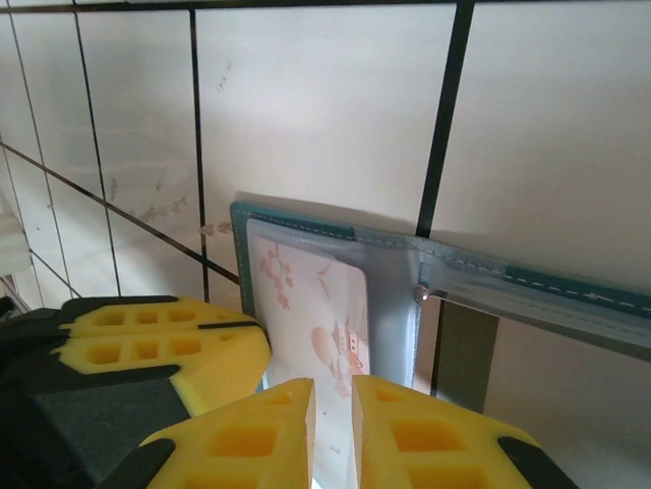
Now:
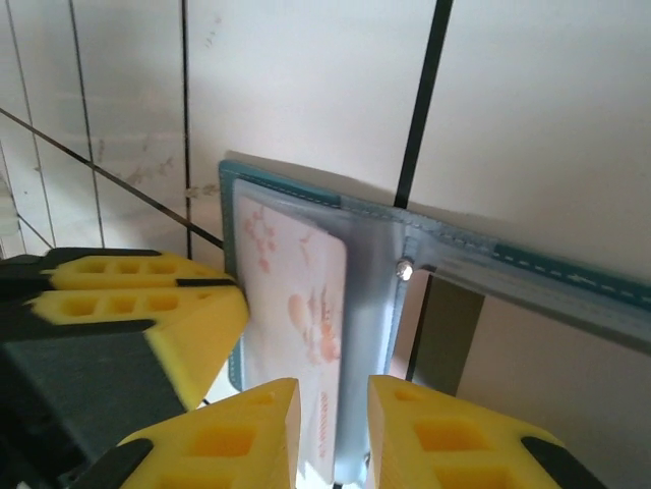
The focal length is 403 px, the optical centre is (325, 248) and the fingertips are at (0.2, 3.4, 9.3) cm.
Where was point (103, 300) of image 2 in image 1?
[127, 345]
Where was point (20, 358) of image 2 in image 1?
[48, 409]
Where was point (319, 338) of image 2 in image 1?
[347, 369]
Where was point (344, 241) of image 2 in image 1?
[363, 272]
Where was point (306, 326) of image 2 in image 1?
[332, 358]
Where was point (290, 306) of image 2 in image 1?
[314, 339]
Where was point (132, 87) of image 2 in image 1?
[143, 122]
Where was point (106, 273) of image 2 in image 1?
[125, 324]
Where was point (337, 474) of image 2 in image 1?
out of view
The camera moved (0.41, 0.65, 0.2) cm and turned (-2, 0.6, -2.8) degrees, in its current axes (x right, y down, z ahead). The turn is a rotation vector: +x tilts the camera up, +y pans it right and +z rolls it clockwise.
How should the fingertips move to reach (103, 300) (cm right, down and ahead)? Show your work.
Match in image 1: (127, 345)
Lens distortion: small
With the camera's turn undone = (127, 345) rotated by (2, -0.6, 2.8) degrees = (119, 321)
Parallax in y = 321 - 300 = 21 px
Pixels from centre = 321 - 248 = 73 px
Depth = (focal length · move down - pixels from centre · move ahead) / parallax = (403 · 0.65 - 73 · 0.2) / 21 = (261.95 - 14.6) / 21 = 247.35 / 21 = 11.8 cm
Right of the camera = (x - centre x) · depth / focal length = (103 - 325) · 11.8 / 403 = -6.5 cm
Down from the camera = (y - centre y) · depth / focal length = (300 - 248) · 11.8 / 403 = 1.5 cm
Offset = (right, down, depth) - fingertips = (-6.5, 1.5, 11.8) - (0.2, 3.4, 9.3) = (-6.7, -1.9, 2.5) cm
Between the fingers? no
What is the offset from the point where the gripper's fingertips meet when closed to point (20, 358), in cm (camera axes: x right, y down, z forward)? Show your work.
Match in image 1: (48, 409)
Lens distortion: small
With the camera's turn undone = (48, 409) rotated by (2, -0.6, 2.8) degrees = (38, 380)
Parallax in y = 380 - 358 = 22 px
Pixels from centre = 380 - 248 = 132 px
Depth = (focal length · move down - pixels from centre · move ahead) / parallax = (403 · 0.65 - 132 · 0.2) / 22 = (261.95 - 26.4) / 22 = 235.55 / 22 = 10.7 cm
Right of the camera = (x - centre x) · depth / focal length = (20 - 325) · 10.7 / 403 = -8.1 cm
Down from the camera = (y - centre y) · depth / focal length = (358 - 248) · 10.7 / 403 = 2.9 cm
Offset = (right, down, depth) - fingertips = (-8.1, 2.9, 10.7) - (0.2, 3.4, 9.3) = (-8.3, -0.5, 1.4) cm
Between the fingers? no
